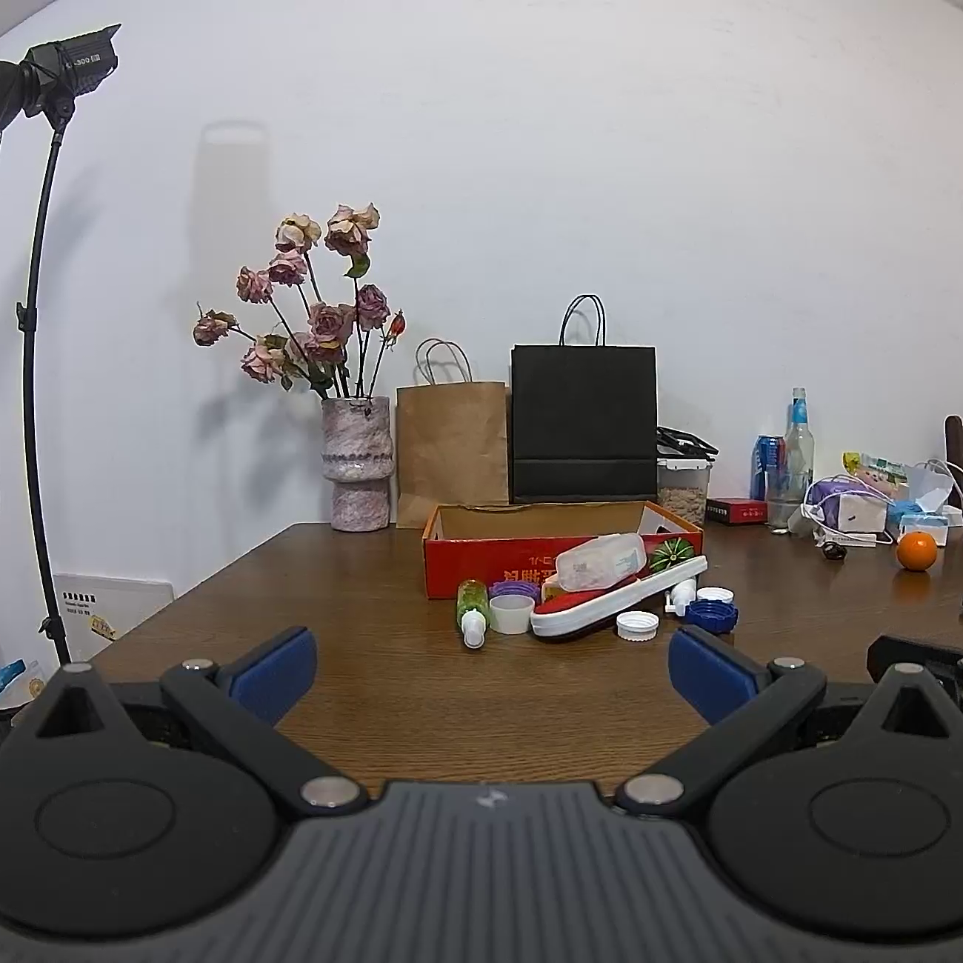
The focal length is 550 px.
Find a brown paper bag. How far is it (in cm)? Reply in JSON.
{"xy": [450, 430], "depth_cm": 98.9}
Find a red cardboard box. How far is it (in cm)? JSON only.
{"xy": [498, 543], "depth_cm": 60.7}
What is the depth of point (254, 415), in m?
1.049
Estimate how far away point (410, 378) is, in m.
1.032
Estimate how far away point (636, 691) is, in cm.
40.1
